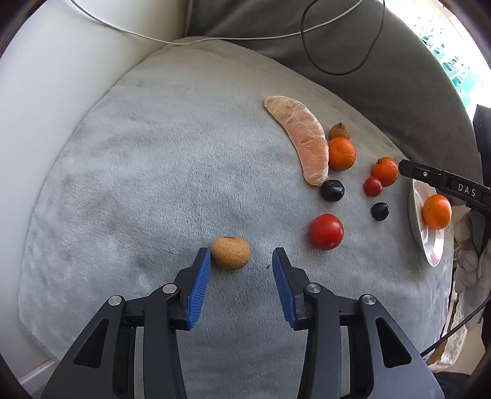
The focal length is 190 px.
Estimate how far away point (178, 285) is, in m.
0.077
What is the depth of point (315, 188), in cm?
17.8
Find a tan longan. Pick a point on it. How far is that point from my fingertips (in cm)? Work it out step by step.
Where the fingertips would meet: pixel (241, 253), depth: about 13.1 cm
Tan longan: pixel (230, 253), depth: about 12.0 cm
Forward = object depth - fingertip depth = 12.0 - 13.1 = -1.1 cm
Right of the fingertips: about -0.7 cm
Down from the fingertips: about -0.3 cm
Straight-line distance = sqrt(forward^2 + right^2 + down^2) = sqrt((-1.1)^2 + (-0.7)^2 + (-0.3)^2) = 1.3 cm
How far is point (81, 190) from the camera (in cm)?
11.9
